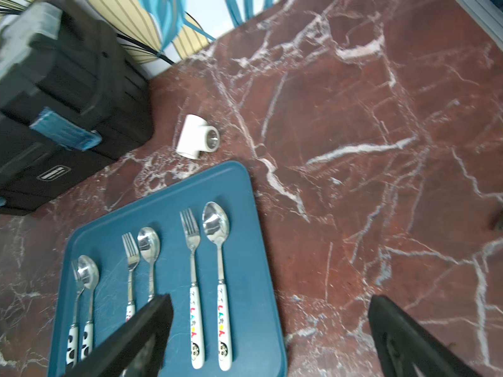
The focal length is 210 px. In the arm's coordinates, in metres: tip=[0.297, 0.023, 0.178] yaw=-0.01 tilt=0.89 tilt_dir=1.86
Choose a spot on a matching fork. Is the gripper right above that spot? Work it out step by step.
Matching fork: pixel (189, 224)
Going straight down, the gripper lands at: (319, 288)
Offset right in the picture ≈ -0.180 m
Offset up in the picture ≈ 0.077 m
Picture right, in the arm's axes = (cos(yaw), sin(yaw)) = (cos(-0.01), sin(-0.01)) = (1.000, -0.010)
Picture up, in the arm's axes = (-sin(yaw), cos(yaw)) = (0.010, 1.000)
Move = offset right × picture right + offset up × picture up = -0.180 × (1.000, -0.010) + 0.077 × (0.010, 1.000) = (-0.179, 0.079) m
Goal = tip + move = (0.297, 0.023) + (-0.179, 0.079) = (0.118, 0.102) m
Distance to move = √((-0.179)² + 0.079²) = 0.196 m
Lined up (within 0.02 m)? 0.196 ≥ 0.02, so no
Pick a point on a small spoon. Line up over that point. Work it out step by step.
Small spoon: pixel (87, 266)
Going straight down, the gripper lands at: (319, 288)
Offset right in the picture ≈ -0.361 m
Offset up in the picture ≈ 0.022 m
Picture right, in the arm's axes = (cos(yaw), sin(yaw)) = (cos(-0.01), sin(-0.01)) = (1.000, -0.010)
Picture up, in the arm's axes = (-sin(yaw), cos(yaw)) = (0.010, 1.000)
Move = offset right × picture right + offset up × picture up = -0.361 × (1.000, -0.010) + 0.022 × (0.010, 1.000) = (-0.361, 0.026) m
Goal = tip + move = (0.297, 0.023) + (-0.361, 0.026) = (-0.064, 0.049) m
Distance to move = √((-0.361)² + 0.026²) = 0.362 m
Lined up before the move (within 0.02 m)? 0.362 ≥ 0.02, so no
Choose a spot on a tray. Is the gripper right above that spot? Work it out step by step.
Tray: pixel (221, 183)
Going straight down, the gripper lands at: (319, 288)
Offset right in the picture ≈ -0.135 m
Offset up in the picture ≈ 0.133 m
Picture right, in the arm's axes = (cos(yaw), sin(yaw)) = (cos(-0.01), sin(-0.01)) = (1.000, -0.010)
Picture up, in the arm's axes = (-sin(yaw), cos(yaw)) = (0.010, 1.000)
Move = offset right × picture right + offset up × picture up = -0.135 × (1.000, -0.010) + 0.133 × (0.010, 1.000) = (-0.134, 0.134) m
Goal = tip + move = (0.297, 0.023) + (-0.134, 0.134) = (0.163, 0.157) m
Distance to move = √((-0.134)² + 0.134²) = 0.190 m
Lined up (within 0.02 m)? 0.190 ≥ 0.02, so no
